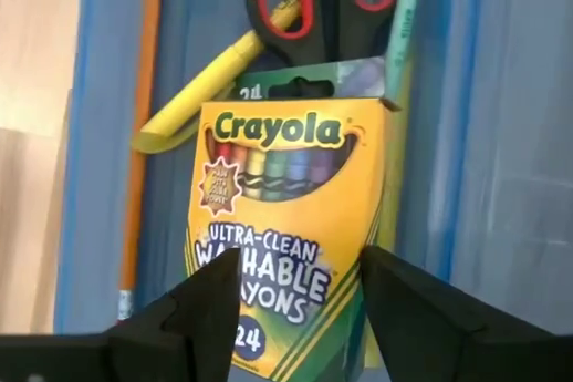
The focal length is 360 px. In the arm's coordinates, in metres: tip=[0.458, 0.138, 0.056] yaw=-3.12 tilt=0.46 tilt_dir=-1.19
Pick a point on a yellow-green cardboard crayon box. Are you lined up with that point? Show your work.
Yellow-green cardboard crayon box: at (288, 187)
Going straight down, the gripper lands at: (303, 261)
Error right in the picture: about -0.005 m
Error up in the picture: about 0.023 m
Picture right, in the arm's axes = (cos(yaw), sin(yaw)) = (cos(-3.12), sin(-3.12)) = (-1.000, -0.022)
Picture up, in the arm's axes = (-sin(yaw), cos(yaw)) = (0.022, -1.000)
Move = error right * picture right + error up * picture up = -0.005 * (-1.000, -0.022) + 0.023 * (0.022, -1.000) = (0.006, -0.023) m
Goal = tip + move = (0.458, 0.138) + (0.006, -0.023) = (0.464, 0.115) m
Distance to move = sqrt(0.006^2 + (-0.023)^2) = 0.024 m
Lined up (within 0.02 m)? 0.024 >= 0.02, so no
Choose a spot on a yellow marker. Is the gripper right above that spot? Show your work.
Yellow marker: at (228, 65)
Going straight down, the gripper lands at: (303, 261)
Error right in the picture: about -0.028 m
Error up in the picture: about 0.071 m
Picture right, in the arm's axes = (cos(yaw), sin(yaw)) = (cos(-3.12), sin(-3.12)) = (-1.000, -0.022)
Picture up, in the arm's axes = (-sin(yaw), cos(yaw)) = (0.022, -1.000)
Move = error right * picture right + error up * picture up = -0.028 * (-1.000, -0.022) + 0.071 * (0.022, -1.000) = (0.030, -0.070) m
Goal = tip + move = (0.458, 0.138) + (0.030, -0.070) = (0.488, 0.068) m
Distance to move = sqrt(0.030^2 + (-0.070)^2) = 0.076 m
Lined up (within 0.02 m)? 0.076 >= 0.02, so no
